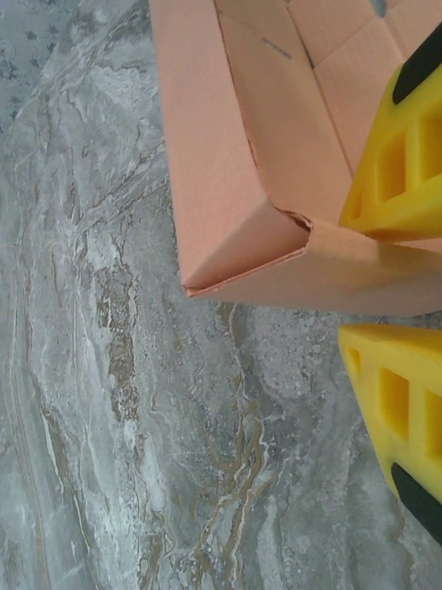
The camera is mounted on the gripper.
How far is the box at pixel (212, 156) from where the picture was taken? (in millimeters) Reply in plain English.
It's roughly 83 mm from the lens.
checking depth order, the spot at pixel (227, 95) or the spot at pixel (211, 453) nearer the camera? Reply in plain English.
The spot at pixel (227, 95) sits closer.
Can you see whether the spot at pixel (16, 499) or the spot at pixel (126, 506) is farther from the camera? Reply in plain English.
The spot at pixel (16, 499) is the farther one.
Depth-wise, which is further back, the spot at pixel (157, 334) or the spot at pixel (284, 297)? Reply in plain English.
Probably the spot at pixel (157, 334).
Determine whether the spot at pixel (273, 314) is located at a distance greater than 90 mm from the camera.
Yes.
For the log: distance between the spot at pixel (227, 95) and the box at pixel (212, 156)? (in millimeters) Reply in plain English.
~13 mm
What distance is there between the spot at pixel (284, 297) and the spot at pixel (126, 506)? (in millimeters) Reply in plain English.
Looks like 189 mm.
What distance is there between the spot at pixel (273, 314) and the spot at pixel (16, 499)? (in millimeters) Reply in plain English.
Close to 269 mm.
